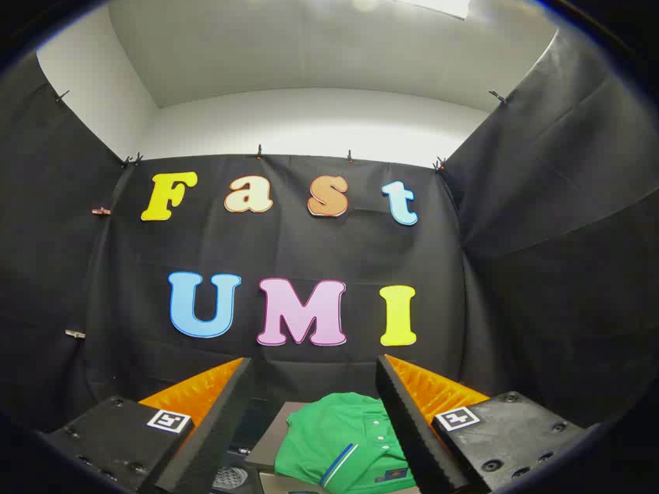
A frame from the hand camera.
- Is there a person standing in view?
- No, nobody is in view.
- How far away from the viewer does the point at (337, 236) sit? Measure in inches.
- 45.1 inches
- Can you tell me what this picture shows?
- A wide-angle view past two gripper jaws with orange inner parts shows a folded green shirt in front of black cloth decorated with colourful letters.
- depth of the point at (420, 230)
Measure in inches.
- 47.3 inches
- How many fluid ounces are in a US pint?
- There are 16 US fluid ounces in a US pint.
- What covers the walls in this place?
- Black fabric sheets.
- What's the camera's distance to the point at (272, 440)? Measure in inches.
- 11.8 inches
